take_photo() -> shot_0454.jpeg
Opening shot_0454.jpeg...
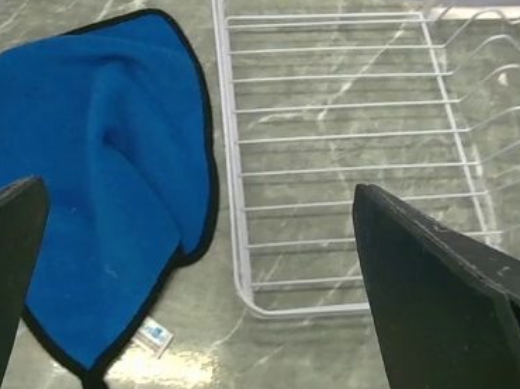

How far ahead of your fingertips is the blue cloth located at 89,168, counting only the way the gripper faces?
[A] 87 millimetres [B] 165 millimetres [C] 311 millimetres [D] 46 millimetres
[B] 165 millimetres
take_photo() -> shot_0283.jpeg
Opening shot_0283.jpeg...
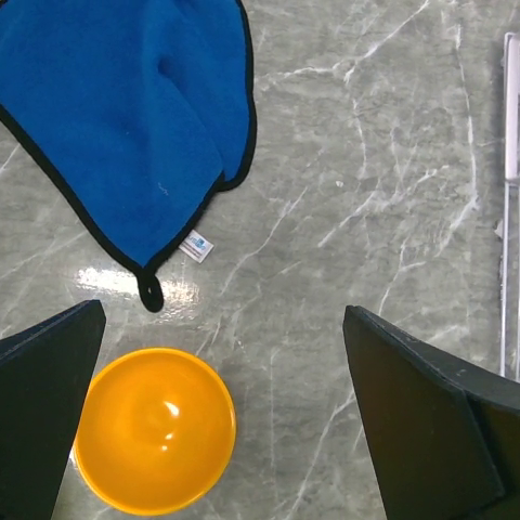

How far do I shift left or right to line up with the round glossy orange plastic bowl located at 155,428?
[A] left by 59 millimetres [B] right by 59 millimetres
[A] left by 59 millimetres
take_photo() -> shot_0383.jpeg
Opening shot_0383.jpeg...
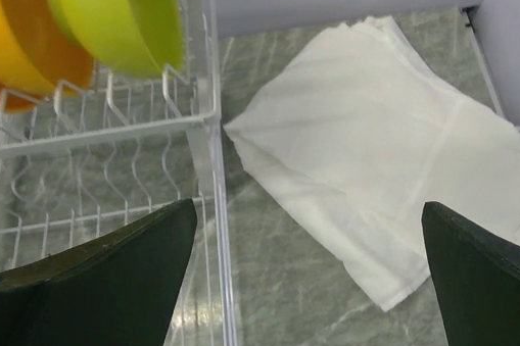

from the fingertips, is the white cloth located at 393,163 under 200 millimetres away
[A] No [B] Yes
[A] No
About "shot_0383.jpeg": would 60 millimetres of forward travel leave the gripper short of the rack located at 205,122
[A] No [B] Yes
[B] Yes
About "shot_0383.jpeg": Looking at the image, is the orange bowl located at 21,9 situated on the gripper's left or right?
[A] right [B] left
[B] left
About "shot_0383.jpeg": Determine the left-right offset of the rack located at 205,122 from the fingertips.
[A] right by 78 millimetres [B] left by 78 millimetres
[B] left by 78 millimetres
